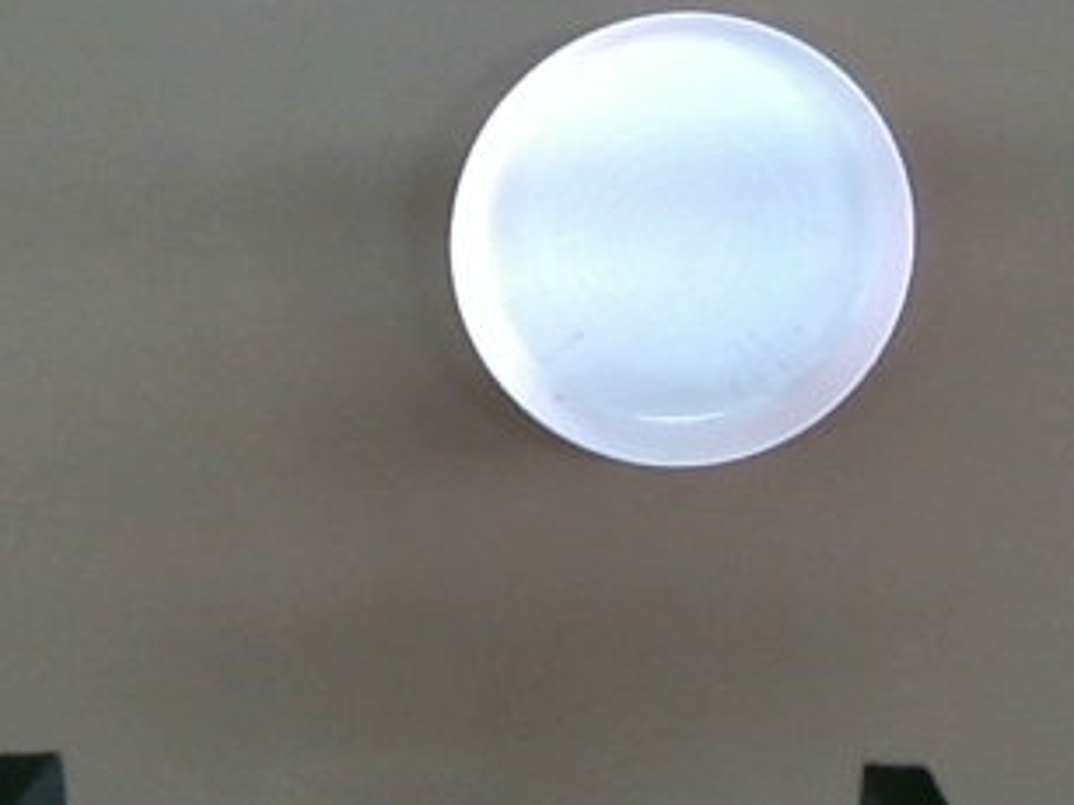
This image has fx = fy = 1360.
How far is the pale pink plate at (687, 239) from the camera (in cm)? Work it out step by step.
Physical size ~ 18.7 cm
Edge pixels: (449, 241), (914, 241)
Size in the image = 914 - 449 = 465 px
Depth = focal length * physical size / size in the image = 1360 * 18.7 / 465 = 54.7 cm
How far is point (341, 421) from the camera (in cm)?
57.6
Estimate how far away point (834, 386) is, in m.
0.56
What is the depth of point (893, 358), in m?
0.57
